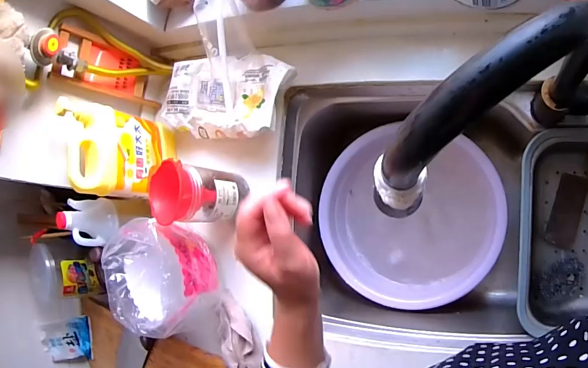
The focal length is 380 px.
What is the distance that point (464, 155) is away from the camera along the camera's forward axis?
62.2 cm

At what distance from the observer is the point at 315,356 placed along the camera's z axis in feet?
1.213

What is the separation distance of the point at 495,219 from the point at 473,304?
0.190 m

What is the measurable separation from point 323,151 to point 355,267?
0.223 meters

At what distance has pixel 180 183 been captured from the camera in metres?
0.496

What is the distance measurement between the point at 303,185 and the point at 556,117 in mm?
438

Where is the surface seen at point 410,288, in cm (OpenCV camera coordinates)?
(20.4, 19.6, 66.2)

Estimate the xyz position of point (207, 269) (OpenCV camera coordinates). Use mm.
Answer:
(-146, 137, 599)

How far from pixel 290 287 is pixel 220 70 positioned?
1.276ft

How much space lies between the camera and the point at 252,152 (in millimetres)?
662

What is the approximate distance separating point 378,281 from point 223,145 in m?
0.372

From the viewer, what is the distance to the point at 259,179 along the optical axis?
638mm

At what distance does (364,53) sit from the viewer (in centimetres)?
60.2

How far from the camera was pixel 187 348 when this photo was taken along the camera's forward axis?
26.25 inches

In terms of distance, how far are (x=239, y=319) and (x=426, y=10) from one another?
57.0 centimetres

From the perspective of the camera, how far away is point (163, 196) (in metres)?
0.520

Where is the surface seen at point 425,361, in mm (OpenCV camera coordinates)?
(173, 266, 497)

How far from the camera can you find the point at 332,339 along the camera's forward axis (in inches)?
22.92
